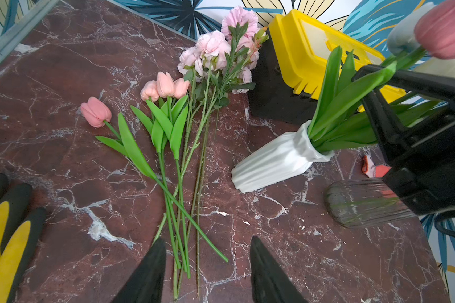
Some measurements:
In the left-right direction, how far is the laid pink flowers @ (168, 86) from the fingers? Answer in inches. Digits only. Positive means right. -2.9
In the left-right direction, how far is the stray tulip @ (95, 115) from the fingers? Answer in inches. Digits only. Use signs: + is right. -7.0
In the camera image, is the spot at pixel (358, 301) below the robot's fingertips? yes
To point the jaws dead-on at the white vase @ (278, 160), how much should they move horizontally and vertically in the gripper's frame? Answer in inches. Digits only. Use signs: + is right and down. (+4.0, +1.9)
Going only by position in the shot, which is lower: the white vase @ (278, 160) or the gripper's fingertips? the gripper's fingertips
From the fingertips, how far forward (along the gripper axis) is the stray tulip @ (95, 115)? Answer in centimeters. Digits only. 21.3
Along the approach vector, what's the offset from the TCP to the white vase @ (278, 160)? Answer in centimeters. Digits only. 15.2
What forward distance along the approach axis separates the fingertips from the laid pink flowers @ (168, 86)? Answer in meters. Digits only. 0.286
